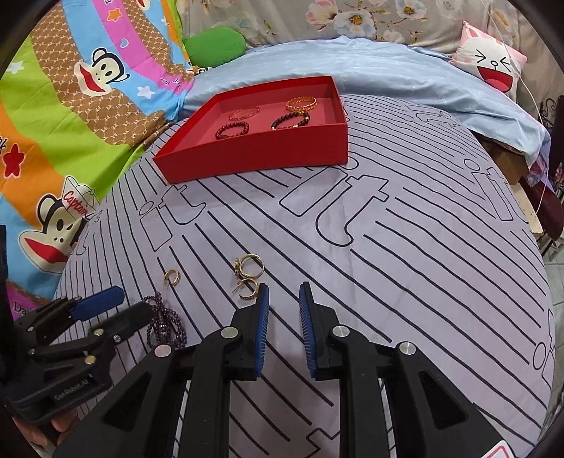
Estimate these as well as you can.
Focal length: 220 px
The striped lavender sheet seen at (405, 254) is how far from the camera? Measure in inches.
6.0 inches.
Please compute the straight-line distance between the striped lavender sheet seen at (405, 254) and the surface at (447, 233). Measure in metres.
roughly 0.051 metres
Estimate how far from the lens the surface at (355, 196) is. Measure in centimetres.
Roughly 19.5 centimetres.
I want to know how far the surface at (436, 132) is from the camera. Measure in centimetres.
I'd estimate 24.2 centimetres.
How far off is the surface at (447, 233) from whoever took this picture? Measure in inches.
I'd estimate 6.0 inches.
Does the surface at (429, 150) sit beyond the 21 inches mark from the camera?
nope
